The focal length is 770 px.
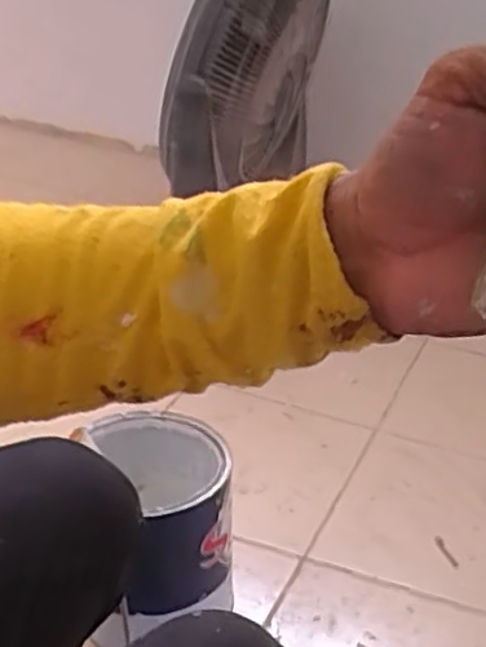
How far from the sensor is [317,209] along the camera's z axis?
28.8cm

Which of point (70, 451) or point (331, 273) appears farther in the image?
point (70, 451)

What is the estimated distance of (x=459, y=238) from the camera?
0.908 feet

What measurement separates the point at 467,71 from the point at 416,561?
791 mm

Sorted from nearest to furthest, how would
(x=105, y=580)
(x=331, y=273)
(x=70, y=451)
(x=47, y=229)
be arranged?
(x=331, y=273)
(x=47, y=229)
(x=105, y=580)
(x=70, y=451)

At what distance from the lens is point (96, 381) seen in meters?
0.323

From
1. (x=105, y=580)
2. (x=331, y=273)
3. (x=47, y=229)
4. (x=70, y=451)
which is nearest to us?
(x=331, y=273)

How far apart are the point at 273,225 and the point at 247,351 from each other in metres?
0.049

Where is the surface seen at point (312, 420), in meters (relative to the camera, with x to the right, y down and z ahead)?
(0.113, 0.158, 1.252)

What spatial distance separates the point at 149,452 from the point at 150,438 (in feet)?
0.056

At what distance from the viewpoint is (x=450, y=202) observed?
0.887 feet

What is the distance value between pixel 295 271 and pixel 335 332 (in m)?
0.026

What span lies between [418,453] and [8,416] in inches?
35.27

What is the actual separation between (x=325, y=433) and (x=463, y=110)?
37.95 inches

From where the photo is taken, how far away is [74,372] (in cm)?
32.1

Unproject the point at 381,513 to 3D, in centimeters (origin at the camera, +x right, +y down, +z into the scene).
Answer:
(19.0, 26.0, 102.4)

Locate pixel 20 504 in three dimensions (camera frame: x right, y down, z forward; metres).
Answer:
(-0.142, 0.118, 0.509)

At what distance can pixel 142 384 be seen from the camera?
323 mm

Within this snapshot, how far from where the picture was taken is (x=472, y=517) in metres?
1.002

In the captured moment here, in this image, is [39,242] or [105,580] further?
[105,580]

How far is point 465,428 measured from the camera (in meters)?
1.296

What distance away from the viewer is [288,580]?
2.846ft
